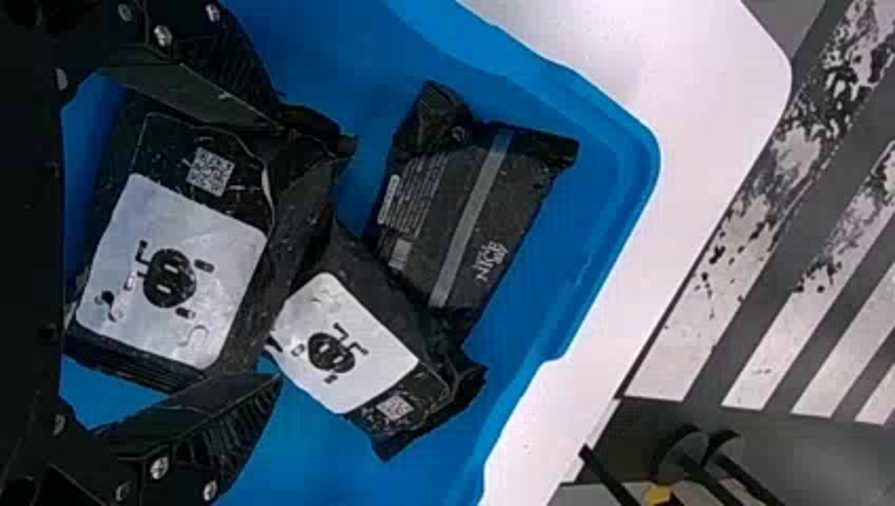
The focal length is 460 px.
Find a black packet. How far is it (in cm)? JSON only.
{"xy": [362, 346], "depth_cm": 21.4}
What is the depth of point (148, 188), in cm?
16.9
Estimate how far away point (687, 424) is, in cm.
209.0
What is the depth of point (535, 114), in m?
0.200
